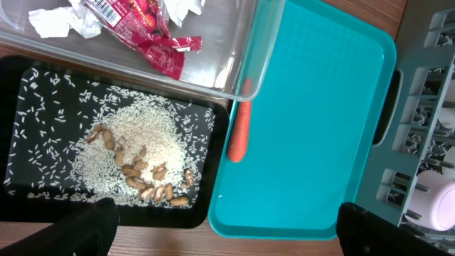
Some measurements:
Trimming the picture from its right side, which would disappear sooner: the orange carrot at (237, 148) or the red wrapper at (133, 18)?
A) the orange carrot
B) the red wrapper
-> A) the orange carrot
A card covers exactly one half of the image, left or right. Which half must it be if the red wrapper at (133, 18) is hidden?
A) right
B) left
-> B) left
